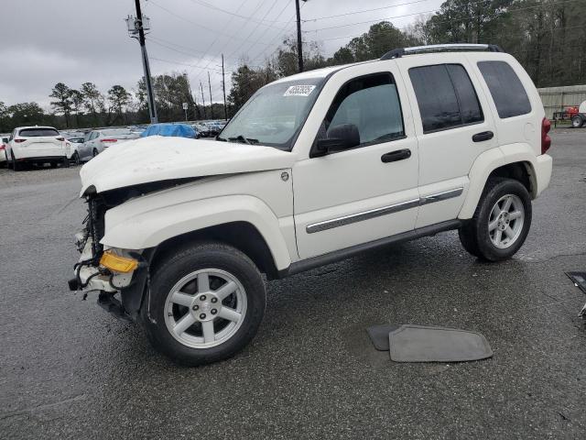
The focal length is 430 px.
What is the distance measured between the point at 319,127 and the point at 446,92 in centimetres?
144

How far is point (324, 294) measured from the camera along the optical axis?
13.4ft

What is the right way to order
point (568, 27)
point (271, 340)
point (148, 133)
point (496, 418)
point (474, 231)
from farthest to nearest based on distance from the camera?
point (568, 27), point (148, 133), point (474, 231), point (271, 340), point (496, 418)

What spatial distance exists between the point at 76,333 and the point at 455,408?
9.53 feet

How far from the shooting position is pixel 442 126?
12.6 feet

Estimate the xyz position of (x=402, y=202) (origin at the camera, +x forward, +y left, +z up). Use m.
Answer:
(3.66, -0.92, 0.15)

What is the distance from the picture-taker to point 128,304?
2.89 metres

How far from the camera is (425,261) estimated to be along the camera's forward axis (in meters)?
4.72

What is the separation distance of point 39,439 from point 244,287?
1425 millimetres

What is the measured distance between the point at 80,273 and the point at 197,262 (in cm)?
86

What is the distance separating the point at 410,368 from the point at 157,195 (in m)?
2.00

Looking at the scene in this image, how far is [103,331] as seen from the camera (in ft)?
11.7

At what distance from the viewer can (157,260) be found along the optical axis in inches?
115

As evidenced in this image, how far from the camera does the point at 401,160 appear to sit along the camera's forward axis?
3.60m

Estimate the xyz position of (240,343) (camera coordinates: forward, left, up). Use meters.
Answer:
(3.05, 0.37, -0.86)

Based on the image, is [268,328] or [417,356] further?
[268,328]

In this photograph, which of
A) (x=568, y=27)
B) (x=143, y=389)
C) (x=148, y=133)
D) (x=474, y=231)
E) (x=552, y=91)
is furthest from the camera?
(x=568, y=27)

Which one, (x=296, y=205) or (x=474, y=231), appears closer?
(x=296, y=205)

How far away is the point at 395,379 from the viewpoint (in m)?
2.75

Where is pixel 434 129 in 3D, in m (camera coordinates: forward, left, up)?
(3.79, -1.23, 0.79)

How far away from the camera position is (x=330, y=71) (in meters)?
3.53

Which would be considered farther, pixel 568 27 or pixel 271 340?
pixel 568 27

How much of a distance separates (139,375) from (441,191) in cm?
285
